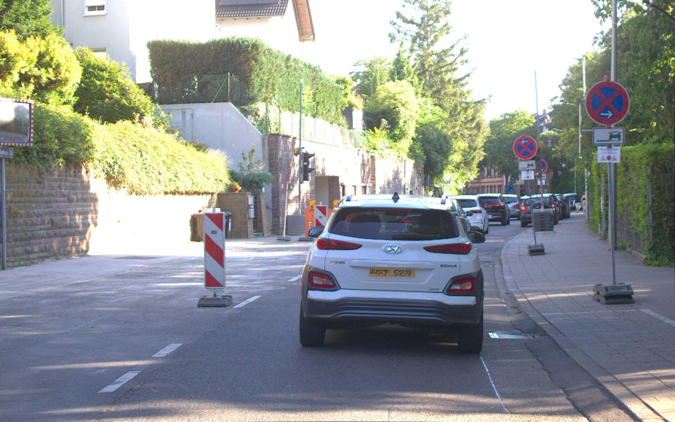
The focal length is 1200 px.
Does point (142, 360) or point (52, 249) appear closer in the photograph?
point (142, 360)

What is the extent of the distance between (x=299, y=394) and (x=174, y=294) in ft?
30.8

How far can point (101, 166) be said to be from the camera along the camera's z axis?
1171 inches

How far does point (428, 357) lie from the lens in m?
11.6

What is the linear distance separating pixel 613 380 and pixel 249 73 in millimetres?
38609

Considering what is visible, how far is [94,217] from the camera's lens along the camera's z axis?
1152 inches

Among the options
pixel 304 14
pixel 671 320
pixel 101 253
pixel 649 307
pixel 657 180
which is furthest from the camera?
pixel 304 14

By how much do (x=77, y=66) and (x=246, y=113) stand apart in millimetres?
9775

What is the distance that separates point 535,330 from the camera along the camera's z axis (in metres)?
14.0

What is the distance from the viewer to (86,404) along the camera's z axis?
349 inches

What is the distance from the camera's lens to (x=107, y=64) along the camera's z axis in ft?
150

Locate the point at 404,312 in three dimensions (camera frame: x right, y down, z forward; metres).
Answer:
(0.63, 0.95, 10.97)

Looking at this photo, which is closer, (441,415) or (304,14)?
(441,415)

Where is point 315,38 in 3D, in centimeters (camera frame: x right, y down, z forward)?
(-129, -1079, 7789)

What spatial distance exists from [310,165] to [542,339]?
112 feet

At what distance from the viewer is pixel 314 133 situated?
52384mm

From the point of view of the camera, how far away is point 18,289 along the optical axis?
19.2 metres

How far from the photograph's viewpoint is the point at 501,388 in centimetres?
999

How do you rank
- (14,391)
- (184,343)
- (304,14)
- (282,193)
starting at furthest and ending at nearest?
(304,14) → (282,193) → (184,343) → (14,391)

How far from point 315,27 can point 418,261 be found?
67.2m

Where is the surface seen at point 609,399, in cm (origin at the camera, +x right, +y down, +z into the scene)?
(208, 145, 914)

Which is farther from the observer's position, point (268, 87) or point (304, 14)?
point (304, 14)

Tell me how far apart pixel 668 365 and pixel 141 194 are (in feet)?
79.1
